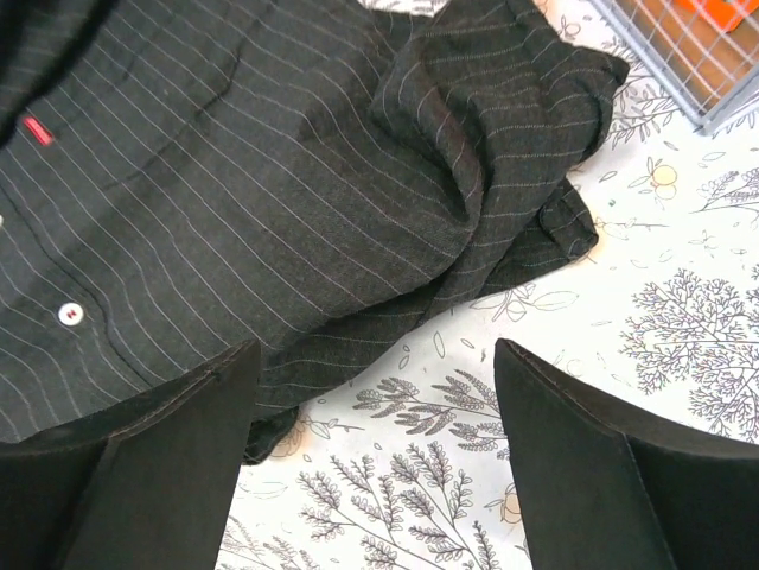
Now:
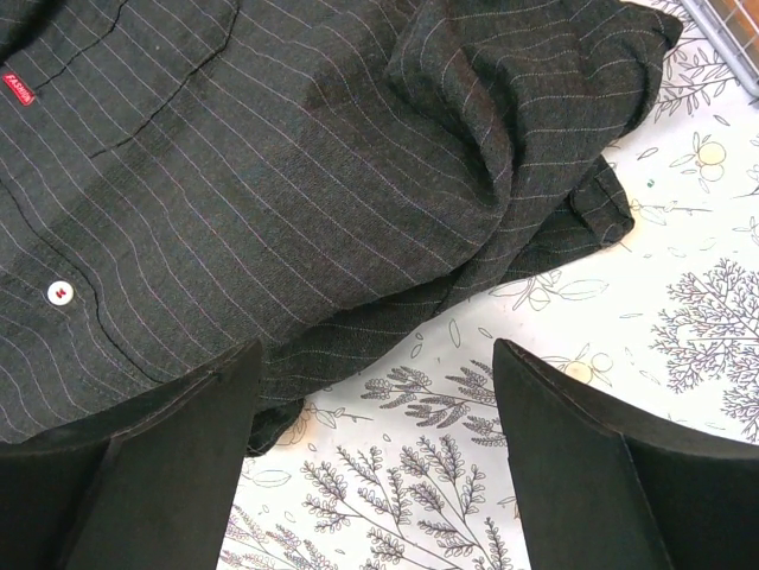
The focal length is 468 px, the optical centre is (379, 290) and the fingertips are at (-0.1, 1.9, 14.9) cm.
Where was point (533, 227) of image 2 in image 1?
[505, 242]
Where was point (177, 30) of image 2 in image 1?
[183, 77]
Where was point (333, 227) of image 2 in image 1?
[324, 244]
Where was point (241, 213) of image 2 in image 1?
[240, 234]
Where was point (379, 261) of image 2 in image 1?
[365, 273]
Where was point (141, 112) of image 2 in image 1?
[150, 148]
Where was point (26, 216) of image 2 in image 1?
[42, 244]
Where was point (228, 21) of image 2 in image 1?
[229, 68]
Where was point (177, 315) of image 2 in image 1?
[181, 328]
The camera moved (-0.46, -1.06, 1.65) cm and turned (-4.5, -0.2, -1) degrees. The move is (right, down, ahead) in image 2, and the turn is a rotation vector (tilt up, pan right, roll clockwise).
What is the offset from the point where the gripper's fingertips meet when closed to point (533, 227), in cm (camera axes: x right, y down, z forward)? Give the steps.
Match in image 1: (505, 242)
Lens distortion: small
Corrected for the turn = (505, 242) rotated by (4.5, 0.2, 1) degrees = (509, 207)
Shift in x = 509 - 533 = -24 px
Pixels from centre = 509 - 379 = 130 px
Depth = (focal length * move right - pixels from centre * move ahead) / shift = (468 * (-0.46) - 130 * 1.65) / (-24) = (-215.28 - 214.5) / (-24) = -429.78 / (-24) = 17.9 cm
Right of the camera = (x - centre x) * depth / focal length = (533 - 379) * 17.9 / 468 = 5.9 cm
Down from the camera = (y - centre y) * depth / focal length = (227 - 290) * 17.9 / 468 = -2.4 cm
From the fingertips = (right, down, depth) - fingertips = (5.9, -2.4, 17.9) - (-0.1, 1.9, 14.9) = (6.0, -4.3, 3.0) cm
Between the fingers? no
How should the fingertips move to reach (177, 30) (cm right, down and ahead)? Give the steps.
Match in image 1: (183, 77)
Lens distortion: small
Corrected for the turn = (183, 77) rotated by (4.5, 0.2, 1) degrees = (181, 28)
Shift in x = 181 - 177 = 4 px, too small to triangulate
Estimated depth ≈ 22.5 cm
Right of the camera ≈ -9.9 cm
Down from the camera ≈ -12.7 cm
From the fingertips = (right, down, depth) - fingertips = (-9.9, -12.7, 22.5) - (-0.1, 1.9, 14.9) = (-9.8, -14.6, 7.6) cm
Between the fingers? no
